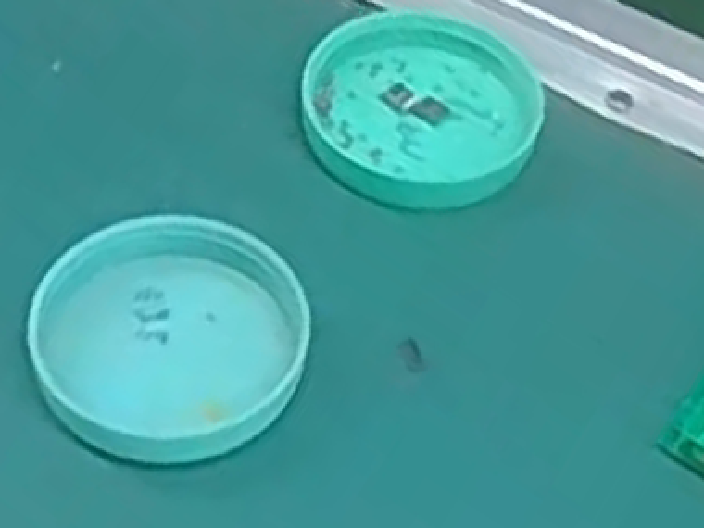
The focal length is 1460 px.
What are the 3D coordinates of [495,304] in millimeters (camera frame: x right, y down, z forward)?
(38, 11, 380)

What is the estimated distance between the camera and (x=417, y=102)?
1.361 ft

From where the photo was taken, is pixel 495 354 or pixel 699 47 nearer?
pixel 495 354

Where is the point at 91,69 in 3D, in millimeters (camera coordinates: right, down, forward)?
(-75, -56, 420)

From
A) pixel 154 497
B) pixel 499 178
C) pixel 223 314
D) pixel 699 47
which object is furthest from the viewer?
pixel 699 47

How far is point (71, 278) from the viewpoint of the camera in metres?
0.358

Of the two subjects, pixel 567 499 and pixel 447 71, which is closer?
pixel 567 499

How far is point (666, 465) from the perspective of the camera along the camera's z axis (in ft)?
1.146

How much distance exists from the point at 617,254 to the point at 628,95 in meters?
0.061

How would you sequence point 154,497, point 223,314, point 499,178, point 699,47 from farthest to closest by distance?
1. point 699,47
2. point 499,178
3. point 223,314
4. point 154,497

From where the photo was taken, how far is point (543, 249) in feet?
1.298

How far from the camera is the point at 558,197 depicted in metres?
0.405

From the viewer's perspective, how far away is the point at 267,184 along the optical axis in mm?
396

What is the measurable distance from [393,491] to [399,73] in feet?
0.440

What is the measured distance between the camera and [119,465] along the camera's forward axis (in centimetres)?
33.8

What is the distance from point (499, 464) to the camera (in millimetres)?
348

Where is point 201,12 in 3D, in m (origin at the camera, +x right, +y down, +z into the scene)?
(-0.045, -0.075, 0.436)

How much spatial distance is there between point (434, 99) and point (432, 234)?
46mm

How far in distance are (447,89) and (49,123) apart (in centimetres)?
11.3

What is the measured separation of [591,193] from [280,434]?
119 mm

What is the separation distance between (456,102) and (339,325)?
0.088 meters

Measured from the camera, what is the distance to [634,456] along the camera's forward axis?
351mm

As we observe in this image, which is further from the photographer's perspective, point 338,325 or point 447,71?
point 447,71
